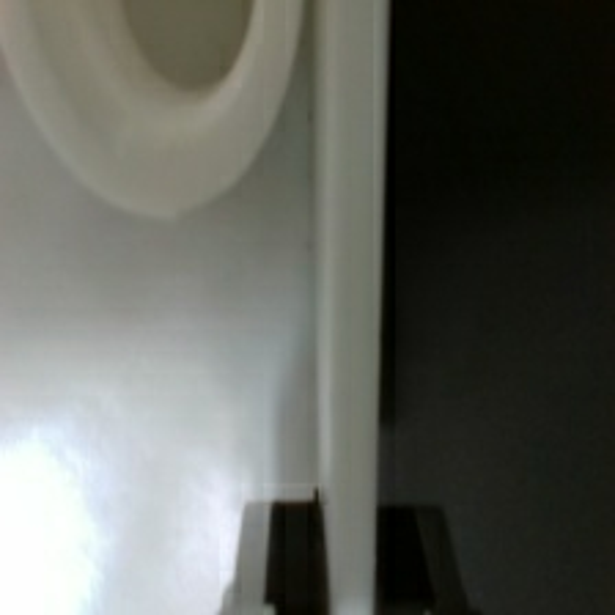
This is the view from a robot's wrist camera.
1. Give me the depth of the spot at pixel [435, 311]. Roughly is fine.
9 centimetres
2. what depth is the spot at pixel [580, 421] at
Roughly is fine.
10 centimetres
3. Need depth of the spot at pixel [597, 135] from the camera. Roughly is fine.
9 centimetres
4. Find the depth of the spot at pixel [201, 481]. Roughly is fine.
8 centimetres
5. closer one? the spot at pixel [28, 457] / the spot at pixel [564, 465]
the spot at pixel [28, 457]
